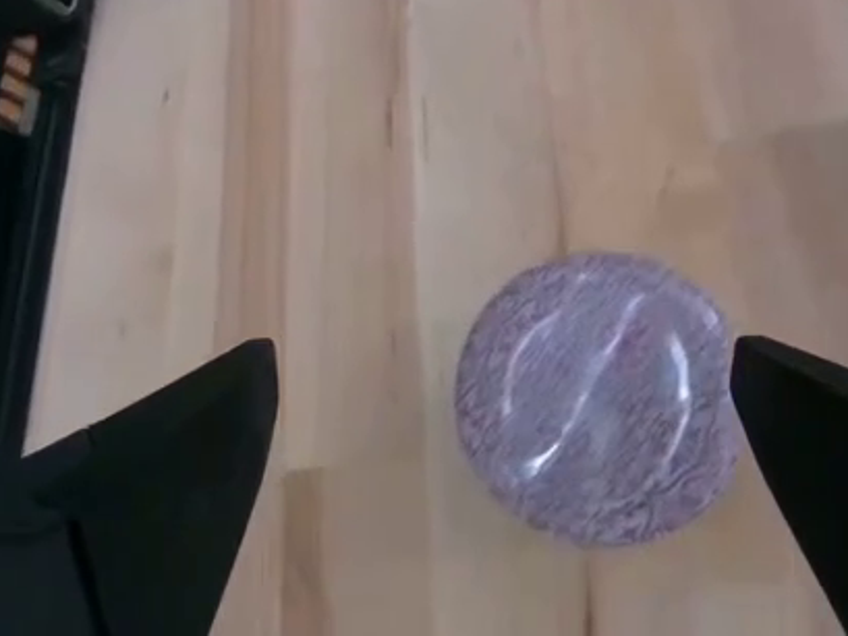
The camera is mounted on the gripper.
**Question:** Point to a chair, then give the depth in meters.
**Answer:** I don't see the chair anywhere in the frame.

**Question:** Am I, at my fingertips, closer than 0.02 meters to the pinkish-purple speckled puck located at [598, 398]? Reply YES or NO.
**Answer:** NO

